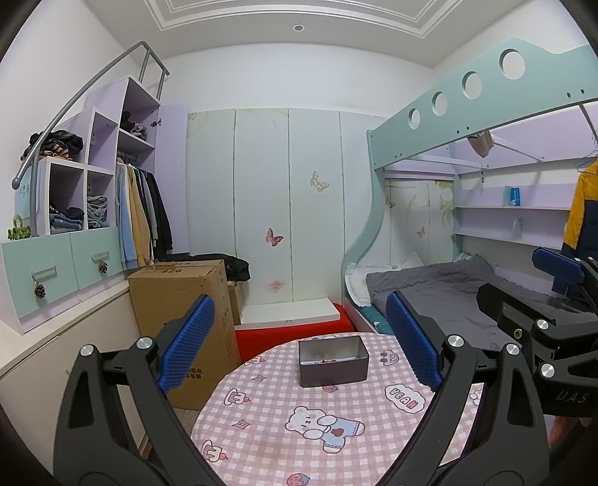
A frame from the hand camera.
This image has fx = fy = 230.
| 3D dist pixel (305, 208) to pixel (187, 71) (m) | 1.54 |
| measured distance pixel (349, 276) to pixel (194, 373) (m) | 1.20 |
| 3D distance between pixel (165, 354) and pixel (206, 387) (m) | 1.19 |
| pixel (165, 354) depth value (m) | 0.07 |
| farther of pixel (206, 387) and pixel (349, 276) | pixel (349, 276) |
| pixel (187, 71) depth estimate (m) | 1.43 |
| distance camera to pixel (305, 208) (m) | 1.63 |
